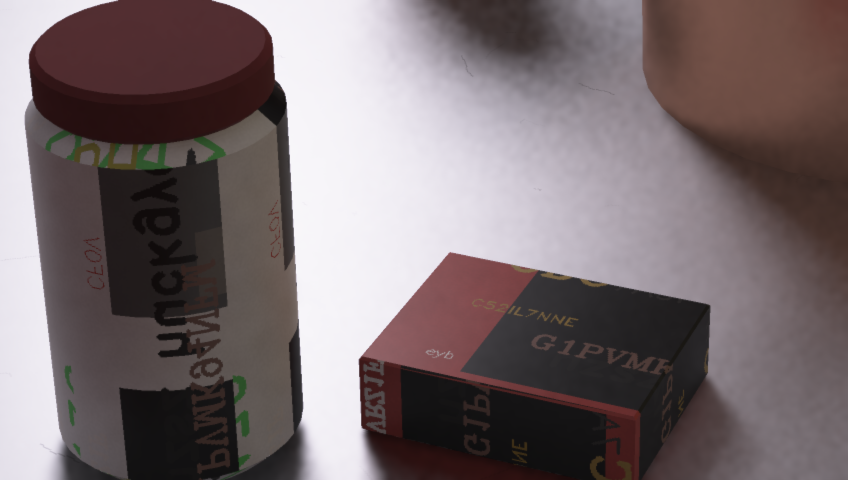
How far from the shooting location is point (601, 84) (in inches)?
37.60

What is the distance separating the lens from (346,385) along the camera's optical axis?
0.78 m

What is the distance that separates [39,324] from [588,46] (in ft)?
0.90

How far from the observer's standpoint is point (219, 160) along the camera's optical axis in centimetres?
67.8

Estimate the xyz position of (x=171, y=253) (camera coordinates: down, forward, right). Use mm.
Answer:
(4, 686, -69)

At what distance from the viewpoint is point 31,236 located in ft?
2.83

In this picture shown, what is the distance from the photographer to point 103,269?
0.69 meters

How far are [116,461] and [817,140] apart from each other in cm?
29.2

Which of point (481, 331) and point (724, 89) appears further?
point (724, 89)

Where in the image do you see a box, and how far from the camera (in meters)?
(536, 369), 0.735 meters

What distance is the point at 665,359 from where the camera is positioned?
0.74 meters

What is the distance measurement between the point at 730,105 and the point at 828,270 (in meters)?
0.09

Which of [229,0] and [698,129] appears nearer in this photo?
[698,129]

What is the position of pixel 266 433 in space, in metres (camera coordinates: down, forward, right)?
(0.056, 0.730, -0.046)

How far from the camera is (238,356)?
0.71 metres

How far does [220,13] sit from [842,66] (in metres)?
0.25

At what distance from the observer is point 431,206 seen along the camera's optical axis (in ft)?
2.87

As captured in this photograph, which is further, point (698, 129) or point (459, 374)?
point (698, 129)
